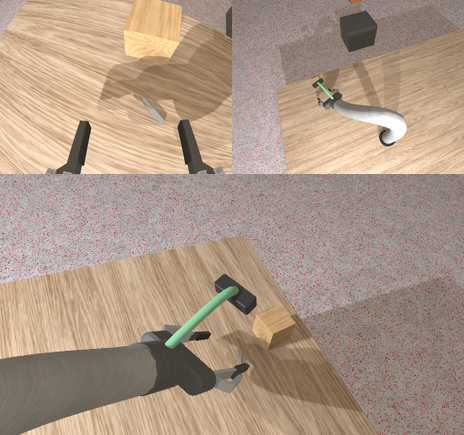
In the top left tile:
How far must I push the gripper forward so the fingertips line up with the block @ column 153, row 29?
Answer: 2.1 inches
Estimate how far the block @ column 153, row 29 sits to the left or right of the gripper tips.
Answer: Right by 0.7 inches
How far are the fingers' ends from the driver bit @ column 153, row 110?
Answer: 1.3 inches
